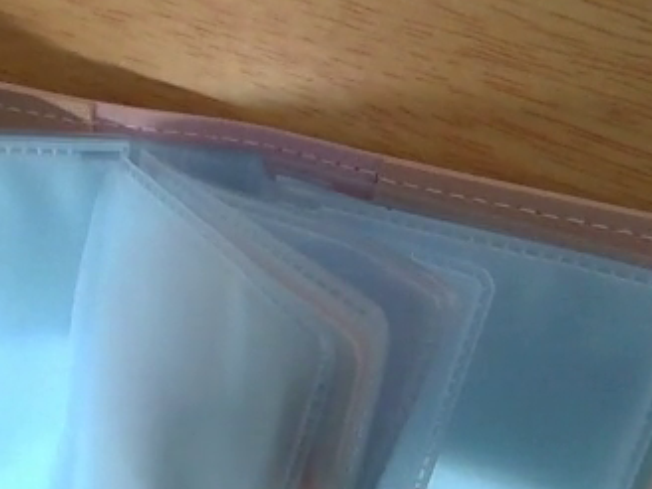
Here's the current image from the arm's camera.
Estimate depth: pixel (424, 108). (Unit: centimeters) 11.0 cm.
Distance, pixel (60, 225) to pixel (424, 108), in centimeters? 5.5 cm.
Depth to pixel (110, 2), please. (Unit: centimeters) 11.4 cm.
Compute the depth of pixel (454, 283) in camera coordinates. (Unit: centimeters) 11.1 cm.
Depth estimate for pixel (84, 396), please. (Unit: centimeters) 11.7 cm.
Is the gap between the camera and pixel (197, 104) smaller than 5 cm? Nope.
